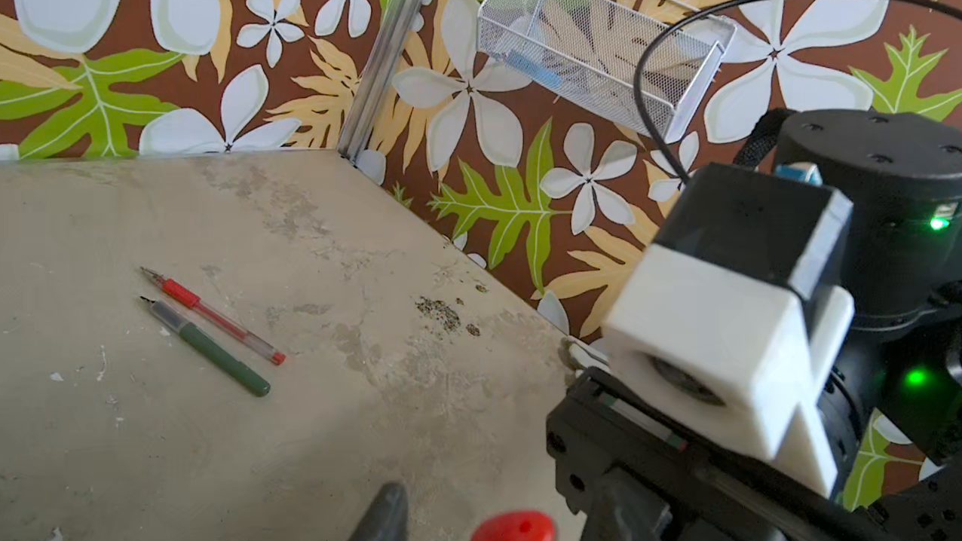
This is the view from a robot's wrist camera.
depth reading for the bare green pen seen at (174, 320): 38.9 cm
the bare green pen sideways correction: Left by 25.0 cm
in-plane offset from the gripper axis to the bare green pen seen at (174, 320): Left by 25.0 cm, down by 14.8 cm
